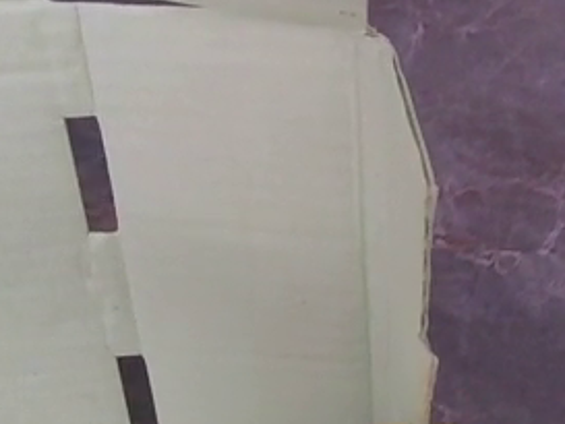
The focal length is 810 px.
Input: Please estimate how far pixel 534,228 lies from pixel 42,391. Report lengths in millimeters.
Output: 110 mm
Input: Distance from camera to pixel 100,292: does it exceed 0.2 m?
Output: no
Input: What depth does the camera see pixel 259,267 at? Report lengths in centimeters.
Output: 14.0 cm
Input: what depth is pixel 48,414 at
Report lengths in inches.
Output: 6.0 in
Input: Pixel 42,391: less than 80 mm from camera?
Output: no
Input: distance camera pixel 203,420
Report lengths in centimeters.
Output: 15.2 cm
